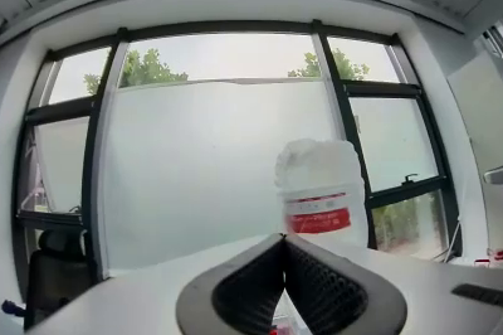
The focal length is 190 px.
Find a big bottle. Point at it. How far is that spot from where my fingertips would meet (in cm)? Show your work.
Where the fingertips would meet: at (293, 230), depth ≈ 11.0 cm
Big bottle: at (318, 190), depth ≈ 50.4 cm
Forward = object depth - fingertip depth = 50.4 - 11.0 = 39.4 cm
Right of the fingertips ≈ 9.7 cm
Down from the fingertips ≈ 7.8 cm
Distance = √(forward² + right² + down²) = √(39.4² + 9.7² + 7.8²) = 41.3 cm
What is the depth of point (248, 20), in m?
1.44
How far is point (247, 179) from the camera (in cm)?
110.9
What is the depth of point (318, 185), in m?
0.51
